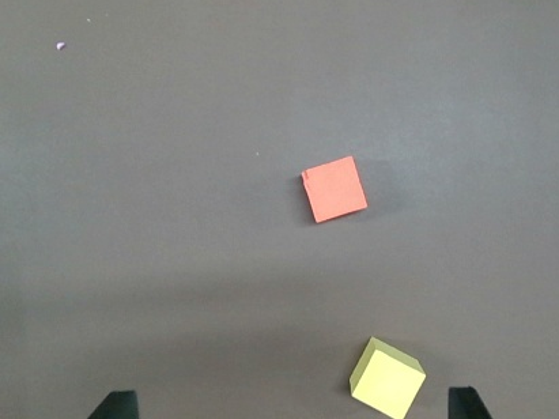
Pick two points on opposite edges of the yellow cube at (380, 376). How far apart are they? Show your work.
Physical size: about 7.4 cm
Opposite edges: (357, 363), (415, 395)
Size in the image = sqrt((415 - 357)^2 + (395 - 363)^2) = 66 px
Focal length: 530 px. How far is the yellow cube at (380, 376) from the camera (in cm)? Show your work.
Depth = focal length * physical size / size in the image = 530 * 7.4 / 66 = 59.4 cm
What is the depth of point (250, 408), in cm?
63.7
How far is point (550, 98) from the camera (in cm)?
64.0
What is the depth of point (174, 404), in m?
0.636
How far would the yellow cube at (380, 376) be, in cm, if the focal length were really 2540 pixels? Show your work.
Depth = focal length * physical size / size in the image = 2540 * 7.4 / 66 = 284.8 cm
